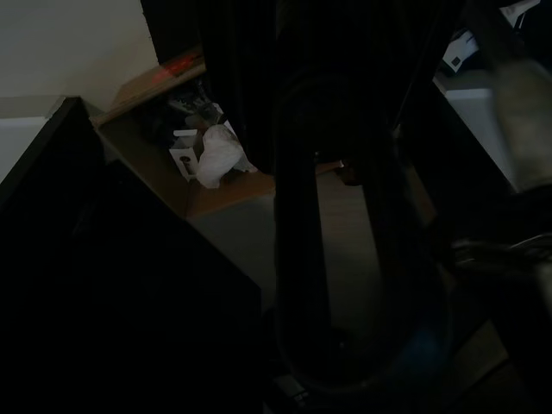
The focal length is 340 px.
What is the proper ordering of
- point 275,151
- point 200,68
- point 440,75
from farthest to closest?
point 440,75 > point 200,68 > point 275,151

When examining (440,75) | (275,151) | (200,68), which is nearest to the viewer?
(275,151)

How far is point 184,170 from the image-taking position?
2.442ft

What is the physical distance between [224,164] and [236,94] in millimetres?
614

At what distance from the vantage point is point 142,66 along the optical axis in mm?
652

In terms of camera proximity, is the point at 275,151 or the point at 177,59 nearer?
the point at 275,151

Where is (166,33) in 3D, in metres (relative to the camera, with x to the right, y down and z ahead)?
(-0.207, -0.323, 0.614)

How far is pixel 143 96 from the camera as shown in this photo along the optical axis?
0.55 meters

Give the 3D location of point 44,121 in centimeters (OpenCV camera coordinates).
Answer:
(-43.8, -16.8, 62.7)

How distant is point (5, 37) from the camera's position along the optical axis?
595 millimetres

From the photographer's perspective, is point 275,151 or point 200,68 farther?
point 200,68

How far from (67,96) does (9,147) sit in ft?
0.54

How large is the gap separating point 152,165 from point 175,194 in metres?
0.08

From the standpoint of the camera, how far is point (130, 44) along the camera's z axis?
622 millimetres

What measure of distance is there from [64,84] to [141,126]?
17.0 centimetres

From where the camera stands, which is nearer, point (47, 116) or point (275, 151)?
point (275, 151)

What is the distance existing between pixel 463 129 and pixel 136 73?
619mm

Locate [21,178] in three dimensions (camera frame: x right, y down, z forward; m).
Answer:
(-0.403, -0.052, 0.524)

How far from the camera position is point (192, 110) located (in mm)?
664

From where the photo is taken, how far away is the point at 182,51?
637 mm

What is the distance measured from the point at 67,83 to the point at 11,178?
24.2 centimetres

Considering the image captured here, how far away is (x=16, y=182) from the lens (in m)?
0.52

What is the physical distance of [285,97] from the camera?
0.06m
